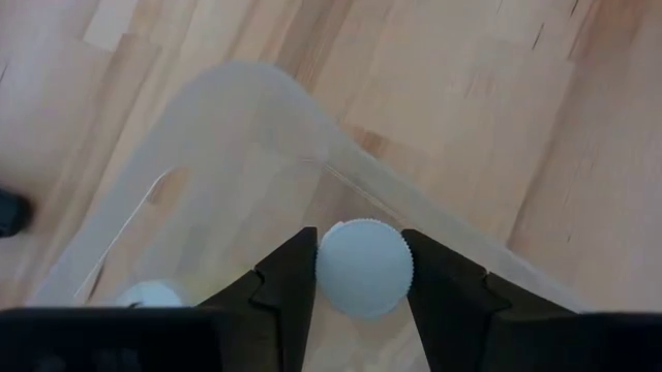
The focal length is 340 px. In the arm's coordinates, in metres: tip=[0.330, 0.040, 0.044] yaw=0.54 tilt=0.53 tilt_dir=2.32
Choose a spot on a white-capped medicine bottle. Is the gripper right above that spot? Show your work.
White-capped medicine bottle: pixel (361, 270)
Where the gripper would land: (364, 247)
Error right in the picture ≈ -0.001 m
Error up in the picture ≈ -0.005 m
Picture right, in the arm's axes = (cos(yaw), sin(yaw)) = (cos(0.54), sin(0.54)) = (0.858, 0.514)
Picture up, in the arm's axes = (-sin(yaw), cos(yaw)) = (-0.514, 0.858)
Move = error right × picture right + error up × picture up = -0.001 × (0.858, 0.514) + (-0.005) × (-0.514, 0.858) = (0.002, -0.005) m
Goal = tip + move = (0.330, 0.040) + (0.002, -0.005) = (0.332, 0.035) m
Distance to move = √(0.002² + (-0.005)²) = 0.005 m
Lined up (within 0.02 m)? 0.005 < 0.02, so yes
